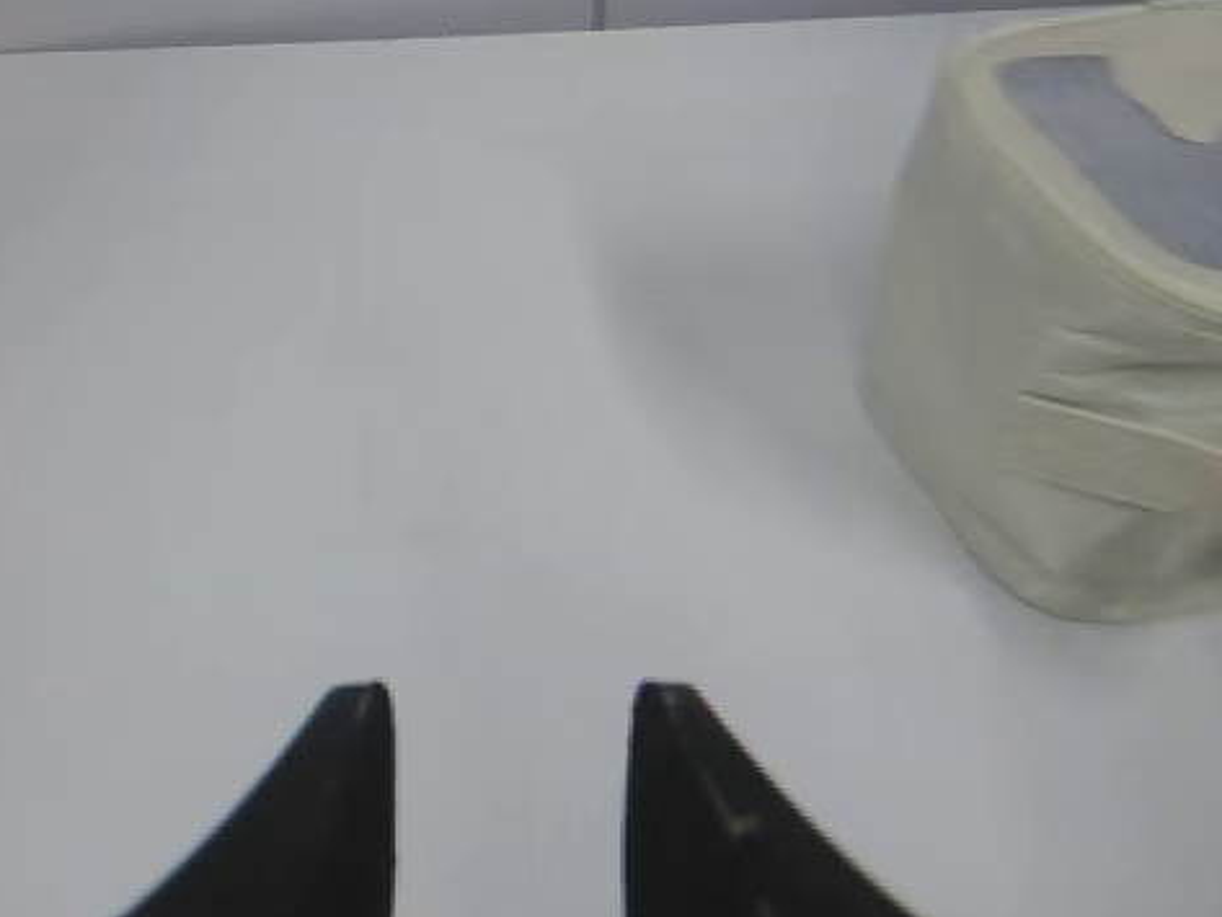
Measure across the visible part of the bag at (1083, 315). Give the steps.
Actual size ≈ 19.3 cm
Endpoints: (1083, 19), (1083, 621)
Size in pixels = 621 - 19 = 602 px
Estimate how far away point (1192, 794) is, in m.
0.382
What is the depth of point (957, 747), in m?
0.394
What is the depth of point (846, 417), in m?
0.492
